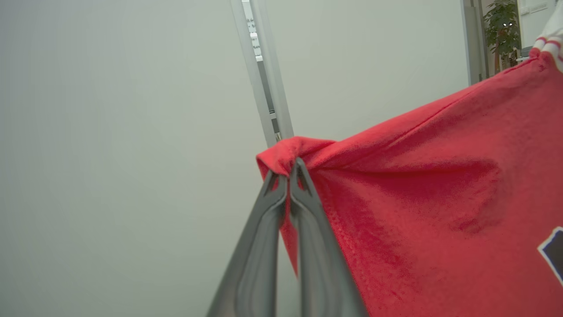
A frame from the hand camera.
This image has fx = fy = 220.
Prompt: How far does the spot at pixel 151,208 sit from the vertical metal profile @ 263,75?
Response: 44.3 centimetres

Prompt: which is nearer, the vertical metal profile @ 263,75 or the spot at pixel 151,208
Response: the spot at pixel 151,208

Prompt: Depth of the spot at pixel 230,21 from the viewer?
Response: 54.8 centimetres

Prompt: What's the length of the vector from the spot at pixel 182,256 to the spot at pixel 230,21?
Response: 61.7 centimetres

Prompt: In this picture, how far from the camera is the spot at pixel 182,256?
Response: 53.6 centimetres

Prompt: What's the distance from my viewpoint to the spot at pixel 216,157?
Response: 55.5 centimetres

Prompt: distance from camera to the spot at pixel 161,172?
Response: 51.3 centimetres

